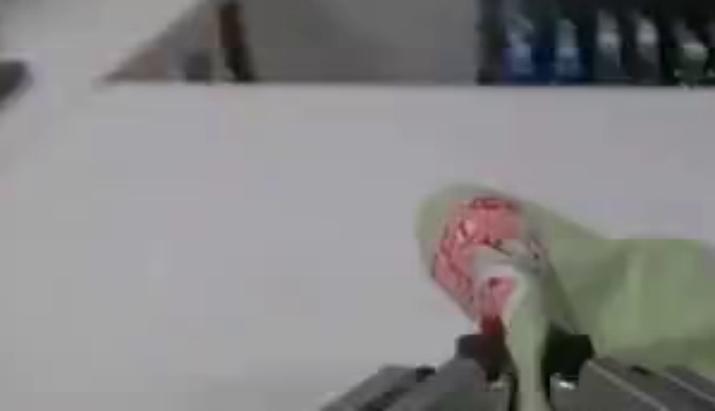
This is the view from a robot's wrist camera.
Query: How far is the spot at pixel [276, 342] from where the picture was taken? I need it in m. Answer in a sentence.
Result: The distance between the camera and the spot at pixel [276, 342] comes out to 0.365 metres.
Query: Find the distance between the spot at pixel [343, 51] and the camera. I need it in m. Answer in a sentence.
Result: From the viewpoint of this photo, the spot at pixel [343, 51] is 1.992 metres away.
Query: For this photo, is the spot at pixel [713, 44] or the spot at pixel [223, 295] closer to the camera? Answer in a sentence.
Result: In this photo, of the spot at pixel [713, 44] and the spot at pixel [223, 295], the one closer to the camera is the spot at pixel [223, 295].
Query: Which is nearer in depth, the spot at pixel [3, 359] or the spot at pixel [309, 94]? Answer in a sentence.
Result: Between the spot at pixel [3, 359] and the spot at pixel [309, 94], the one more in the foreground is the spot at pixel [3, 359].
Query: what is distance between the spot at pixel [713, 44] and the spot at pixel [204, 216]
I need it in m. Answer in a sentence.
Result: The spot at pixel [713, 44] and the spot at pixel [204, 216] sit about 1.167 metres from each other.
Query: Depth to the spot at pixel [204, 216], please. I need it in m. Answer in a sentence.
Result: Along the camera's viewing axis, the spot at pixel [204, 216] is 0.466 metres out.
